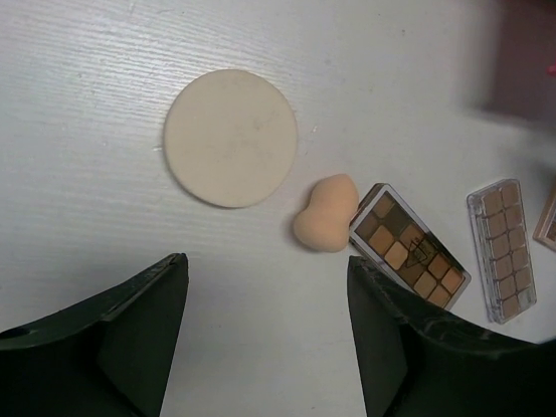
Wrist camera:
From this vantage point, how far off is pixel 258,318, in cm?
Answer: 29.0
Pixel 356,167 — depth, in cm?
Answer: 30.4
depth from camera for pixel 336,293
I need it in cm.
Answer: 31.0
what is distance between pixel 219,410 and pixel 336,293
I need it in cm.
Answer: 12.4
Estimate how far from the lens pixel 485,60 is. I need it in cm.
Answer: 33.6
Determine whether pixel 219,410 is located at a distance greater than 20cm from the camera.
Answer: Yes
